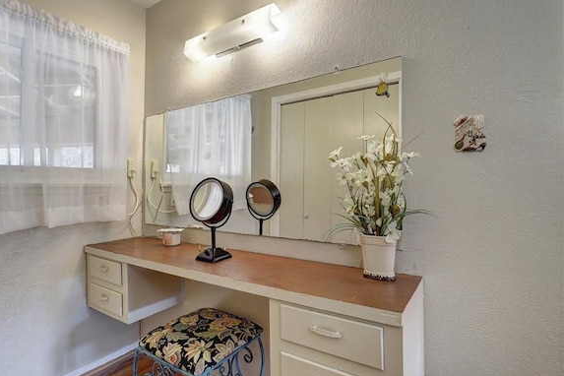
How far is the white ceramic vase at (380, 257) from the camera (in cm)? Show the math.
Edges: (377, 236), (377, 279)
True span ≈ 15.4 cm
Apparent span = 279 - 236 = 43 px
Focal length ≈ 290 px
Depth = focal length × true span / apparent span = 290 × 15.4 / 43 = 103.9 cm
